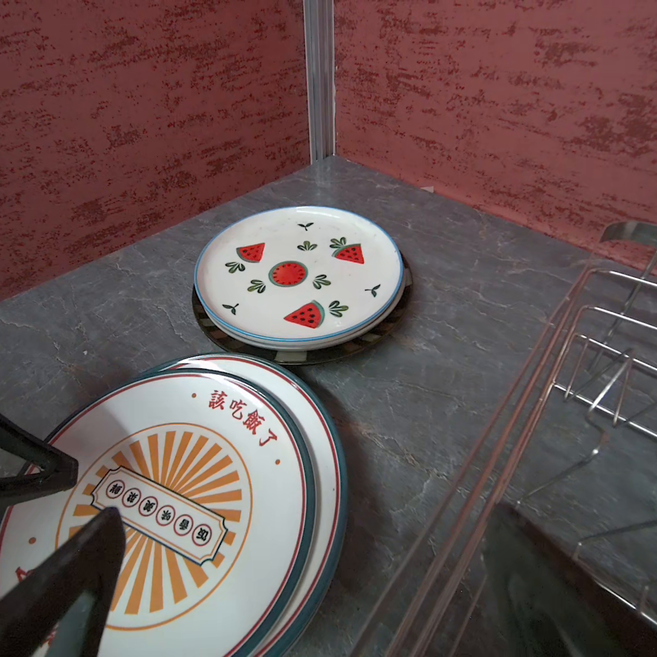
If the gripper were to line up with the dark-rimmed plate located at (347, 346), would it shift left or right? Confirmed: right.
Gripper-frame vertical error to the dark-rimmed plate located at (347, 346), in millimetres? Move the gripper 71 millimetres down.
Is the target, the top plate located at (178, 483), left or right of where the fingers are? Left.
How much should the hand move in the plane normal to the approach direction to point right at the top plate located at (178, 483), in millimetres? Move the gripper 76 millimetres left and 110 millimetres down.
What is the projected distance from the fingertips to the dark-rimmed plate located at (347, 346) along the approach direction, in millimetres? About 205 millimetres.
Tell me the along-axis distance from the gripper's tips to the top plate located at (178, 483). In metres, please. The top plate located at (178, 483): 0.109 metres.
